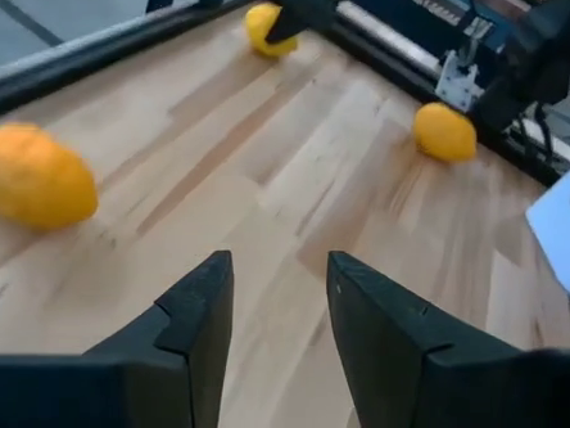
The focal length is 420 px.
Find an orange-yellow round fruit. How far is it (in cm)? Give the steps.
Location: (31, 179)
Endpoints: (6, 218), (59, 144)
Apparent size = sqrt((59 - 6)**2 + (218 - 144)**2) = 91 px
Physical size ~ 5.3 cm
Distance from the camera = focal length * physical size / apparent size = 420 * 5.3 / 91 = 24.5 cm
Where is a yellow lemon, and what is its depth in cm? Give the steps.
Location: (442, 126)
Endpoints: (414, 132), (475, 132)
Apparent size = 475 - 414 = 61 px
Physical size ~ 6.6 cm
Distance from the camera = focal length * physical size / apparent size = 420 * 6.6 / 61 = 45.4 cm
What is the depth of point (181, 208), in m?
0.315
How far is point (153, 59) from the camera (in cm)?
41.7
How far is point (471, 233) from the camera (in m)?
0.431
